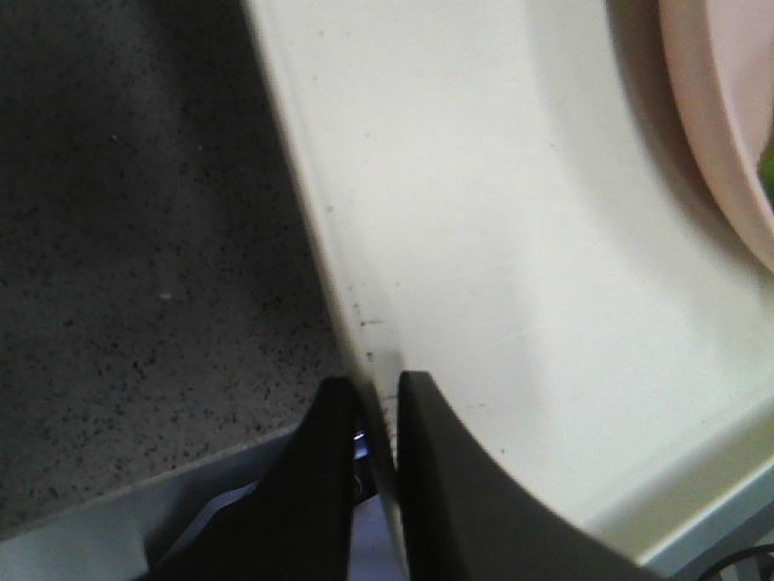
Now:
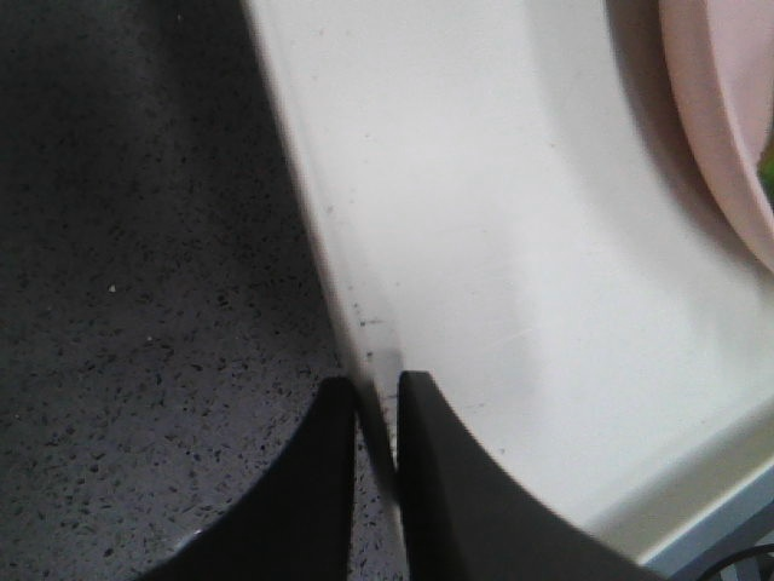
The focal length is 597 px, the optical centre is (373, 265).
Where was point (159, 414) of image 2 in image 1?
[120, 202]
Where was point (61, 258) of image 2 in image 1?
[29, 53]
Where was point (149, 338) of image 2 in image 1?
[112, 134]
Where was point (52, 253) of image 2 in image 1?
[21, 47]
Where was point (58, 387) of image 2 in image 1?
[23, 167]
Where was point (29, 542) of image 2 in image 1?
out of view
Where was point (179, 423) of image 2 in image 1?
[140, 212]
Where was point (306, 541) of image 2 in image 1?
on the gripper
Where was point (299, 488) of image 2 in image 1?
on the gripper
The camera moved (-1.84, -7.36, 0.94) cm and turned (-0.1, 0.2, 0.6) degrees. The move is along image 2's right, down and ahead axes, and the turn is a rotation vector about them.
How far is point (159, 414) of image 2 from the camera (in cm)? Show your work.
Match in image 1: (120, 202)
Lens distortion: small
With the camera's turn undone = (120, 202) rotated by (0.1, -0.2, -0.6) degrees = (117, 204)
Disparity in y = 204 - 414 = -210 px
Pixels from centre = 204 - 265 = -61 px
Depth = (focal length * move down - pixels from centre * move ahead) / disparity = (597 * (-7.36) - (-61) * 0.94) / (-210) = (-4393.92 - (-57.34)) / (-210) = -4336.58 / (-210) = 20.7 cm
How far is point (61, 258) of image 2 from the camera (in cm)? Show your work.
Match in image 1: (29, 53)
Lens distortion: small
With the camera's turn undone = (29, 53) rotated by (0.1, -0.2, -0.6) degrees = (24, 55)
Disparity in y = 55 - 258 = -203 px
Pixels from centre = 55 - 265 = -210 px
Depth = (focal length * move down - pixels from centre * move ahead) / disparity = (597 * (-7.36) - (-210) * 0.94) / (-203) = (-4393.92 - (-197.4)) / (-203) = -4196.52 / (-203) = 20.7 cm
